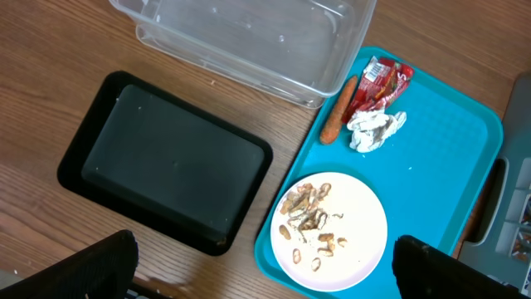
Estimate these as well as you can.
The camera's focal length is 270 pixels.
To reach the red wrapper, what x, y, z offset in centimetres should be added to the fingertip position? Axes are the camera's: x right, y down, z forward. (19.4, -14.2, 34.3)
